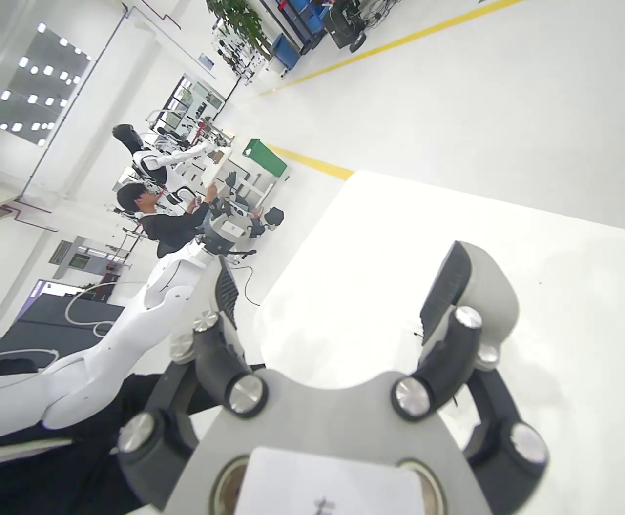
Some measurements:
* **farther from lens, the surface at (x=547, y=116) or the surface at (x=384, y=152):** surface at (x=384, y=152)
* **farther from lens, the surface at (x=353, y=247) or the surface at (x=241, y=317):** surface at (x=241, y=317)
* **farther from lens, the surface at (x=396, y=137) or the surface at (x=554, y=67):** surface at (x=396, y=137)
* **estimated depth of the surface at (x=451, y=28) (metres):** 1.75
